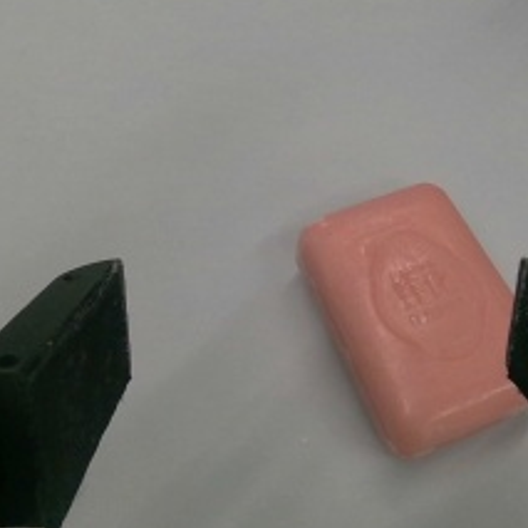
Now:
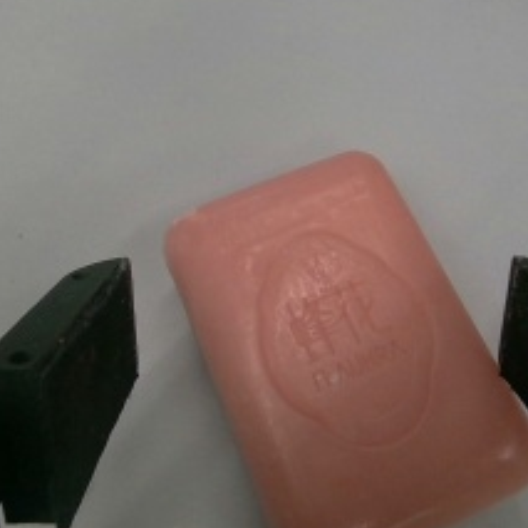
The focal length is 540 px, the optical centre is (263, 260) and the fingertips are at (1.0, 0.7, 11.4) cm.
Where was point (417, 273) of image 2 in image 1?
[472, 259]
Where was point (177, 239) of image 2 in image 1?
[311, 235]
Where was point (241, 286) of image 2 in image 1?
[358, 263]
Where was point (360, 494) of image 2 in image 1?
[444, 388]
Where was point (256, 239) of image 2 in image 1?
[366, 235]
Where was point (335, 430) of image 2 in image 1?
[425, 350]
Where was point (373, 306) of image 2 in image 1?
[445, 277]
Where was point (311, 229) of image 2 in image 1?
[401, 229]
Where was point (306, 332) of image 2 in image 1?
[403, 291]
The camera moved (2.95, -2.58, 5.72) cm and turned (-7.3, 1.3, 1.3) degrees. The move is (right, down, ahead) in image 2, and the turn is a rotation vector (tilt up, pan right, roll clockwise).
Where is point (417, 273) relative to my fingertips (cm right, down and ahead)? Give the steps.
In image 1: (472, 259)
Lens distortion: small
Without the rotation = (472, 259) rotated by (7.3, -1.3, -1.3) degrees = (459, 185)
Parallax in y = 185 - 273 = -88 px
Pixels from centre = 185 - 260 = -75 px
Depth = (focal length × move down - pixels from centre × move ahead) / parallax = (540 × (-2.58) - (-75) × 5.72) / (-88) = (-1393.2 - (-429)) / (-88) = -964.2 / (-88) = 11.0 cm
Right of the camera = (x - centre x) × depth / focal length = (417 - 263) × 11.0 / 540 = 3.1 cm
Down from the camera = (y - centre y) × depth / focal length = (273 - 260) × 11.0 / 540 = 0.3 cm
Offset = (right, down, depth) - fingertips = (3.1, 0.3, 11.0) - (1.0, 0.7, 11.4) = (2.1, -0.4, -0.4) cm
Between the fingers? maybe
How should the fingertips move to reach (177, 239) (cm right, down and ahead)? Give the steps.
In image 1: (311, 235)
Lens distortion: small
Without the rotation = (311, 235) rotated by (7.3, -1.3, -1.3) degrees = (298, 164)
Parallax in x = 298 - 177 = 121 px
Pixels from centre = 298 - 263 = 35 px
Depth = (focal length × move right - pixels from centre × move ahead) / parallax = (540 × 2.95 - 35 × 5.72) / 121 = (1593 - 200.2) / 121 = 1392.8 / 121 = 11.5 cm
Right of the camera = (x - centre x) × depth / focal length = (177 - 263) × 11.5 / 540 = -1.8 cm
Down from the camera = (y - centre y) × depth / focal length = (239 - 260) × 11.5 / 540 = -0.4 cm
Offset = (right, down, depth) - fingertips = (-1.8, -0.4, 11.5) - (1.0, 0.7, 11.4) = (-2.8, -1.1, 0.1) cm
Between the fingers? maybe
